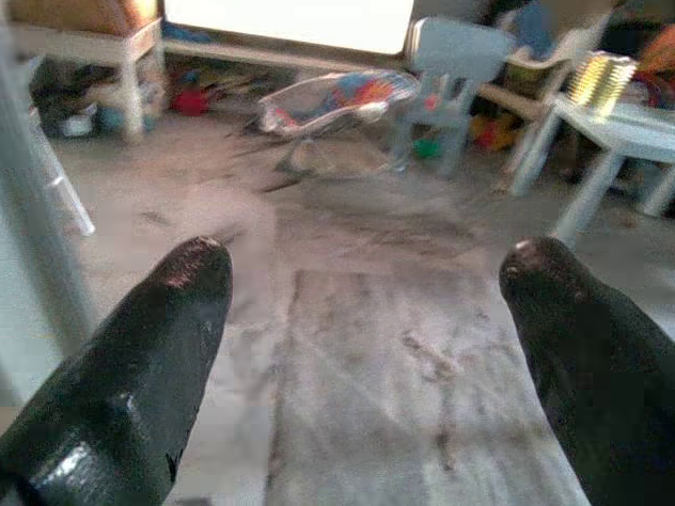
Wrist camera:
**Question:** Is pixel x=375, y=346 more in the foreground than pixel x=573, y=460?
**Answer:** no

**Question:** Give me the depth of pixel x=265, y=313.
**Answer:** 45.2 inches

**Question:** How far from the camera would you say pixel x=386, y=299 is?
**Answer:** 49.8 inches

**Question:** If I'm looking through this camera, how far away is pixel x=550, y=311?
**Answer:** 3.3 inches

